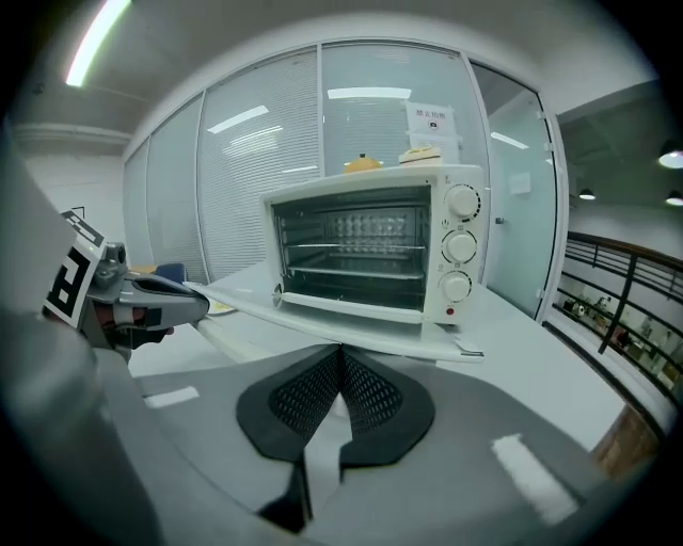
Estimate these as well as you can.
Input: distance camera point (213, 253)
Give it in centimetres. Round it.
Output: I'd say 109 cm.
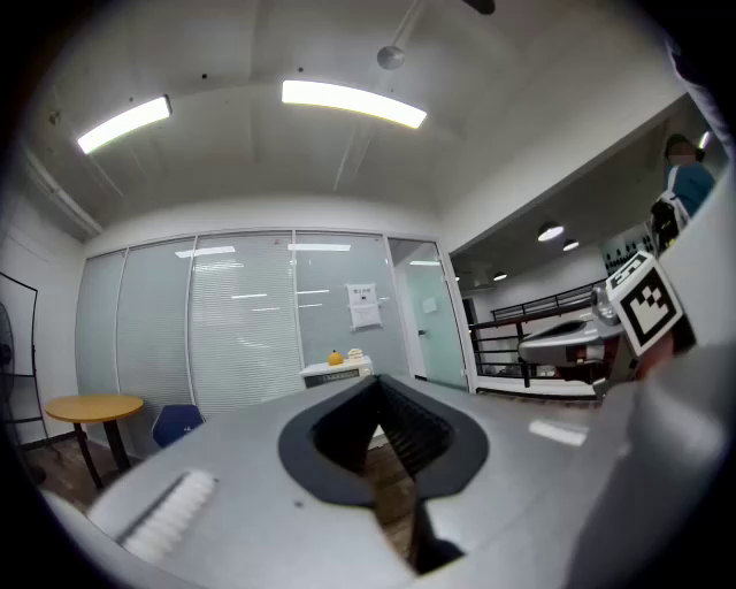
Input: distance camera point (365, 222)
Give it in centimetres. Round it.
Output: I'd say 208 cm.
